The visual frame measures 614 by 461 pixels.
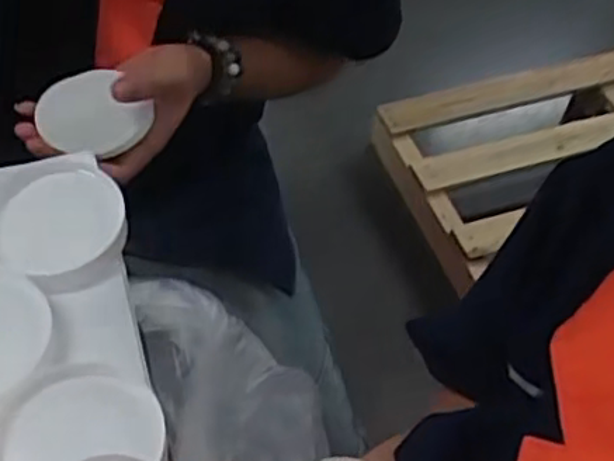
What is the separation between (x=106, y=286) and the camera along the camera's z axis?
1.438ft

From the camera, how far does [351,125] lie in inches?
68.45

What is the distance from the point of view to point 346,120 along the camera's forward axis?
1.721m

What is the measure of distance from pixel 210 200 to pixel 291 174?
0.735 meters

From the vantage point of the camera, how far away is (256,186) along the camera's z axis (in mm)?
982

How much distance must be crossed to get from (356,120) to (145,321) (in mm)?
1143

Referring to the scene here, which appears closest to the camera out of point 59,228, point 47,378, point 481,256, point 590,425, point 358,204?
point 590,425

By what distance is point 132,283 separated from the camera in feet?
2.184

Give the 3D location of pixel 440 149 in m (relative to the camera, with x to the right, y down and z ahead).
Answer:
(0.257, -0.156, 1.621)

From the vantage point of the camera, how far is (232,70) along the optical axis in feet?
2.237

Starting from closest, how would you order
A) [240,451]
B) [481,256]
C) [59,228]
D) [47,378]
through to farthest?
[47,378], [59,228], [240,451], [481,256]

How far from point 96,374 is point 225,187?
0.571m

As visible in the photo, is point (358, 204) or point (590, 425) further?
point (358, 204)

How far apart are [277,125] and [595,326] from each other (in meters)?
1.337

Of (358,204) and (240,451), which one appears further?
(358,204)

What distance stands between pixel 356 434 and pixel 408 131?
0.882 m

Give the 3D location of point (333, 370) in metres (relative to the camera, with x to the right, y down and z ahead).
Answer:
(0.026, 0.138, 0.825)

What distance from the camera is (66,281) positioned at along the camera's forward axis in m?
0.434

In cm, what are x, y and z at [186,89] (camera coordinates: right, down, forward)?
(-8.7, -10.1, 59.7)

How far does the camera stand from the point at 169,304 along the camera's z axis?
2.192 ft

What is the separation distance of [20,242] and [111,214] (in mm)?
50

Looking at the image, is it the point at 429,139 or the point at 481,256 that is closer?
the point at 481,256

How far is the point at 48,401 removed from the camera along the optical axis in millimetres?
394
